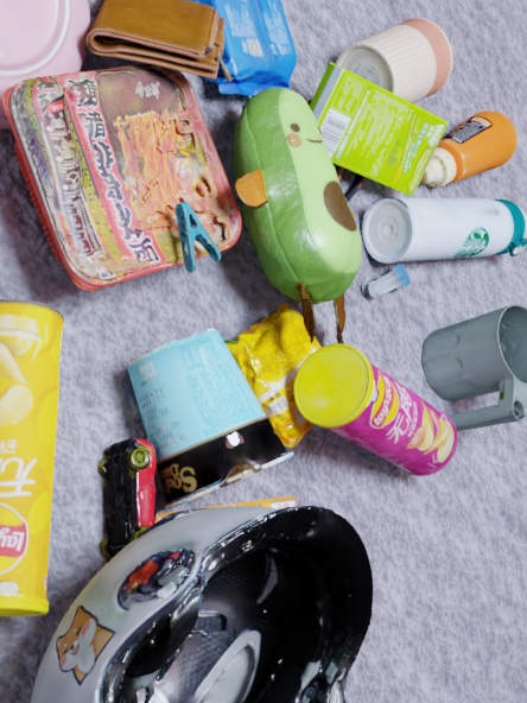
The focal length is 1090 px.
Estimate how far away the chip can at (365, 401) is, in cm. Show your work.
Edge pixels: (301, 363), (443, 467)
Real size across the view ≈ 15.7 cm
Apparent size = sqrt((443 - 301)^2 + (467 - 363)^2) = 176 px
Depth = focal length * real size / apparent size = 1090 * 15.7 / 176 = 97.2 cm
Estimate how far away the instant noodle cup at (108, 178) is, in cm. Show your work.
Edge pixels: (91, 70), (151, 273)
Real size across the view ≈ 16.9 cm
Apparent size = sqrt((151 - 91)^2 + (273 - 70)^2) = 212 px
Depth = focal length * real size / apparent size = 1090 * 16.9 / 212 = 86.9 cm
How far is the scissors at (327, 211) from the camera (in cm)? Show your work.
Edge pixels: (310, 110), (314, 302)
Real size across the view ≈ 18.7 cm
Apparent size = sqrt((314 - 310)^2 + (302 - 110)^2) = 192 px
Depth = focal length * real size / apparent size = 1090 * 18.7 / 192 = 106.2 cm
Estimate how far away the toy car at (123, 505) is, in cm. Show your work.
Edge pixels: (124, 439), (127, 544)
Real size across the view ≈ 8.0 cm
Apparent size = sqrt((127 - 124)^2 + (544 - 439)^2) = 105 px
Depth = focal length * real size / apparent size = 1090 * 8.0 / 105 = 83.0 cm
